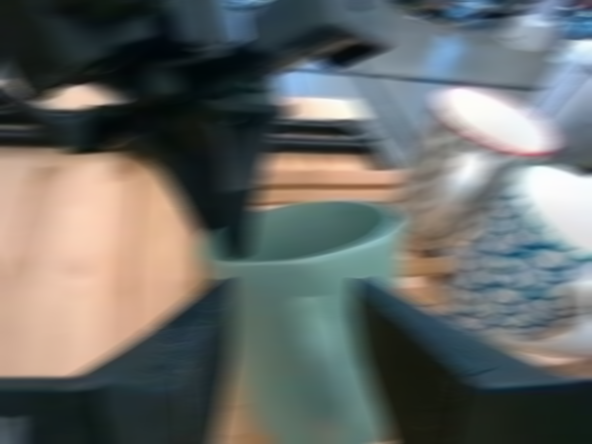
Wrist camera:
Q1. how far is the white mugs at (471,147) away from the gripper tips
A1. 20.6 centimeters

